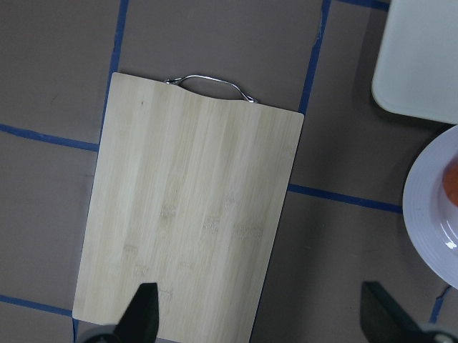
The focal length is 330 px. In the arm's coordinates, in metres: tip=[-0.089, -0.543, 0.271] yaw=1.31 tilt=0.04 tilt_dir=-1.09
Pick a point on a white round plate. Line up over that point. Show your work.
White round plate: pixel (430, 214)
Going straight down, the gripper lands at: (246, 191)
Error right in the picture ≈ 0.229 m
Error up in the picture ≈ -0.030 m
Picture right, in the arm's axes = (cos(yaw), sin(yaw)) = (cos(1.31), sin(1.31)) = (0.258, 0.966)
Picture up, in the arm's axes = (-sin(yaw), cos(yaw)) = (-0.966, 0.258)
Move = error right × picture right + error up × picture up = 0.229 × (0.258, 0.966) + (-0.030) × (-0.966, 0.258) = (0.088, 0.213) m
Goal = tip + move = (-0.089, -0.543) + (0.088, 0.213) = (-0.001, -0.330) m
Length of the move = √(0.088² + 0.213²) = 0.230 m
Lined up to begin with (within 0.02 m)? 0.230 ≥ 0.02, so no
